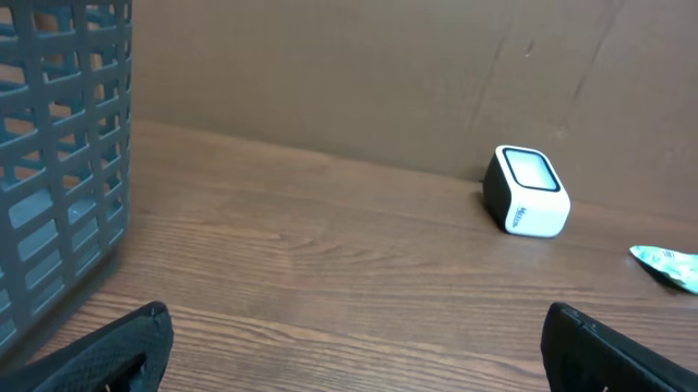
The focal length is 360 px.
Ignoring sideways offset, the grey basket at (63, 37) is ahead of the fingertips along the gripper's pointing direction by 13 cm.
The gripper is lined up with the grey basket once it moves 15 cm to the left and 7 cm up.
